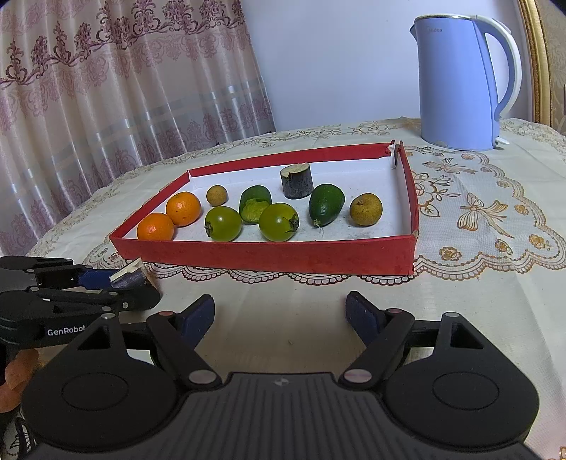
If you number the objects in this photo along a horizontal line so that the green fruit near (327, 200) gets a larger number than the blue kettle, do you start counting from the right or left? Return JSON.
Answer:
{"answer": "right"}
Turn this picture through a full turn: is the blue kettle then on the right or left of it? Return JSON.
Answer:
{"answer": "right"}
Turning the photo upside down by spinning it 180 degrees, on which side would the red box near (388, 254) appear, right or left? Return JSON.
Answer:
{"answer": "left"}
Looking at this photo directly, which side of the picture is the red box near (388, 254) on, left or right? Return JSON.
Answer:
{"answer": "right"}
